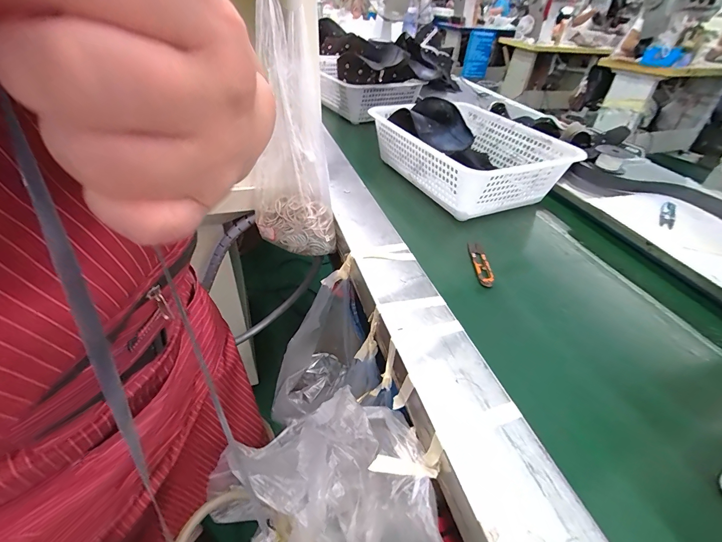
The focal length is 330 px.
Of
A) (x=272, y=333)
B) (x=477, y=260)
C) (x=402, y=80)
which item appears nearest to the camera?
(x=477, y=260)

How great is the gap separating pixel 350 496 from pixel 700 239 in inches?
28.72

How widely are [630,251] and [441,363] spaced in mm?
458

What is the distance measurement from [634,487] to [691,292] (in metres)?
0.34

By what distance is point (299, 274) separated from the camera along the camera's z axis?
54.80 inches

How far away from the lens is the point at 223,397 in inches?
20.86

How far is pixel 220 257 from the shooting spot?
23.44 inches

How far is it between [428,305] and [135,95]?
37.5cm

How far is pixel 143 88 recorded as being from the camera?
0.264 ft

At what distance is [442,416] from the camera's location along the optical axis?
309 millimetres

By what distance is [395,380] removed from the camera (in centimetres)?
38.1

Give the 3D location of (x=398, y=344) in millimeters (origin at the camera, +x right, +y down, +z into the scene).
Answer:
(41, 81, 364)

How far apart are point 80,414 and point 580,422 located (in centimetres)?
48.3

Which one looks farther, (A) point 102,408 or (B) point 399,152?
(B) point 399,152

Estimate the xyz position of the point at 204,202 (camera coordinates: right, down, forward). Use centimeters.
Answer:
(-5.6, -2.5, 11.9)

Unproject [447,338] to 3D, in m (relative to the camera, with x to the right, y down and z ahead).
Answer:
(0.098, 0.077, 0.378)

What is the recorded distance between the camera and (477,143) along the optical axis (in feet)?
2.74

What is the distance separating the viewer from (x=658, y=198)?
0.69 metres

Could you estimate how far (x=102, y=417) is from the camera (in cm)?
26.7

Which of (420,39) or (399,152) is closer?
(399,152)

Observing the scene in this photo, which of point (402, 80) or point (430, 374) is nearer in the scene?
point (430, 374)

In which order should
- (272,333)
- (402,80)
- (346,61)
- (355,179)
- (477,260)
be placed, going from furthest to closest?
(272,333) > (402,80) > (346,61) > (355,179) > (477,260)

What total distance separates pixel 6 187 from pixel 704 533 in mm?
529
